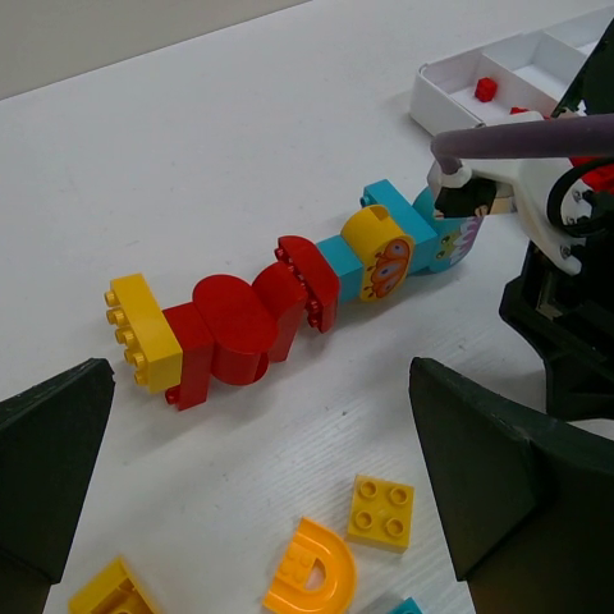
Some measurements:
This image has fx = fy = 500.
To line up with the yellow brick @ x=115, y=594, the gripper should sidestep left.
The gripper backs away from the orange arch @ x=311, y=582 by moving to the left.
